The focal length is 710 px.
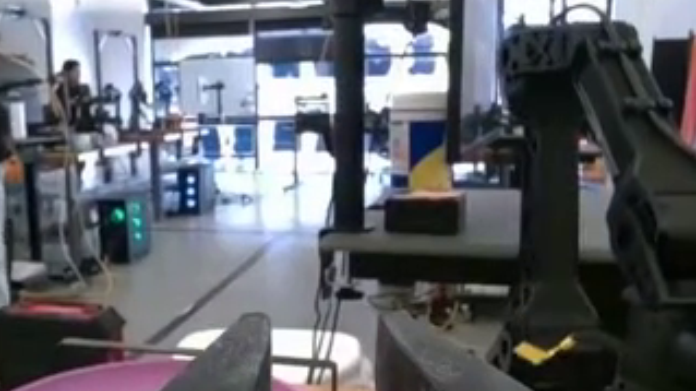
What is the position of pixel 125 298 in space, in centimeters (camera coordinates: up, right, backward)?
(-54.7, -119.0, -363.9)

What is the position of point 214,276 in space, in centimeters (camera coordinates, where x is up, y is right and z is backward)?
(-47.9, -79.3, -410.8)

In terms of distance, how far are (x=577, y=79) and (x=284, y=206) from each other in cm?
482.7

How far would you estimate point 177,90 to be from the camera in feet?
17.39

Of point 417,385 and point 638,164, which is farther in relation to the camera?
point 638,164

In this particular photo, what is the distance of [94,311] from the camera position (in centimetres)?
254.7

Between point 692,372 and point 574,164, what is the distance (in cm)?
26.7

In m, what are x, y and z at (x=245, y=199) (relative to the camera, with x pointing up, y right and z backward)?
(-0.037, -0.799, -5.397)

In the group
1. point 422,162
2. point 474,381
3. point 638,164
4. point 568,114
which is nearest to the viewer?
point 474,381

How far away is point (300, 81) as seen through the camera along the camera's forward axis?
5.34 m

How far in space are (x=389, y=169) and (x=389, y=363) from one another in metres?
1.14

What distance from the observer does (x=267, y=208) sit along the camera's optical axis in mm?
5402

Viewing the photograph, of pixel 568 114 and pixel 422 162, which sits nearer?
pixel 568 114

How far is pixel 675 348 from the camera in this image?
1.440ft

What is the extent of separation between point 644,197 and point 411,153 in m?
0.75

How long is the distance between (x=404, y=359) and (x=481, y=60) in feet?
3.13

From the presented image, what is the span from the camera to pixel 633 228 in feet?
1.58

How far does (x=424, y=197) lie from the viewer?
42.63 inches

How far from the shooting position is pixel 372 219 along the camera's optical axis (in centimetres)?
113.3

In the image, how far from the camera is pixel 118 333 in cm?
255.1

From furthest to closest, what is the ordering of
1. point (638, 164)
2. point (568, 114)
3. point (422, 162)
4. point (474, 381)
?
point (422, 162) > point (568, 114) > point (638, 164) > point (474, 381)

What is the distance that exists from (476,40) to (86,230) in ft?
12.50
